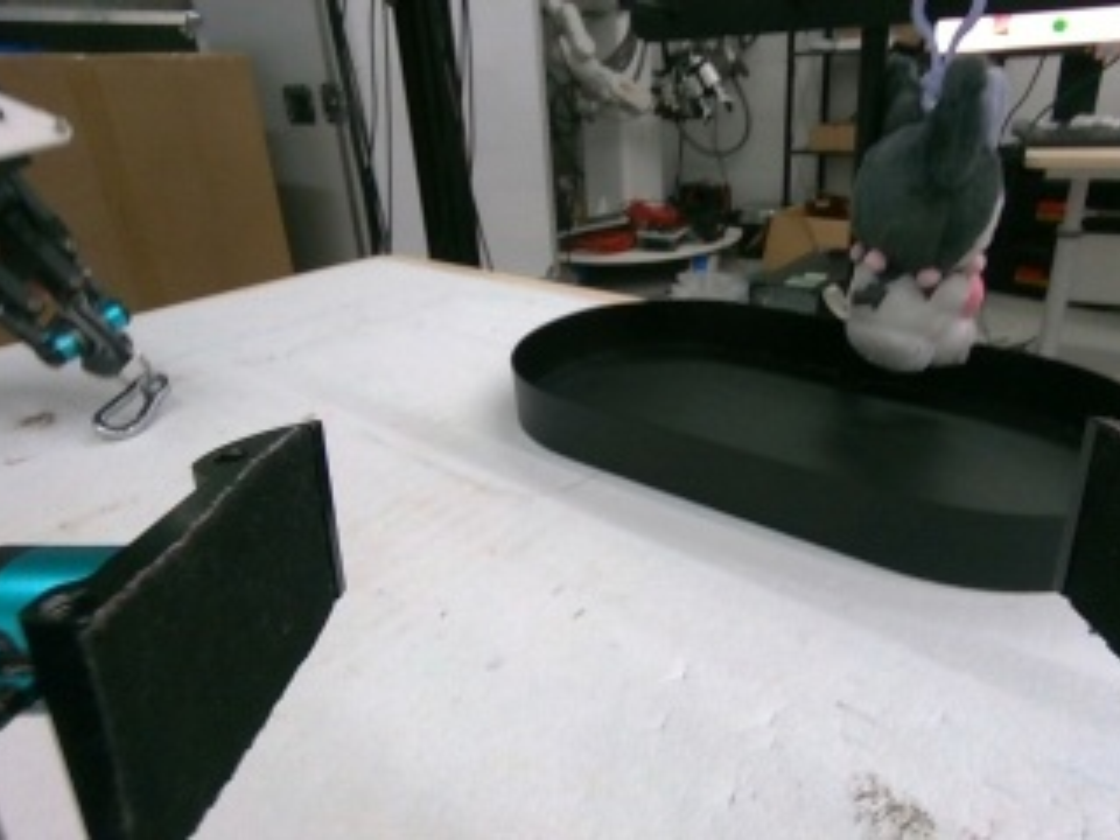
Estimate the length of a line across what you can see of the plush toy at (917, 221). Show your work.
True size ≈ 12.2 cm
Edges: (889, 369), (946, 69)
Size in pixels = √((946 − 889)² + (369 − 69)²) = 305 px
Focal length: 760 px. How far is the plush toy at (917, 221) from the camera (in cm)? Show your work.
Distance = focal length × true size / size in pixels = 760 × 12.2 / 305 = 30.4 cm
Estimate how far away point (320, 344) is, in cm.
51.0
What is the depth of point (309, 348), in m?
0.51
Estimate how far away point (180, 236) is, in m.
1.91
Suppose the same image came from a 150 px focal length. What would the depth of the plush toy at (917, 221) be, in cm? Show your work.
Distance = focal length × true size / size in pixels = 150 × 12.2 / 305 = 6.0 cm
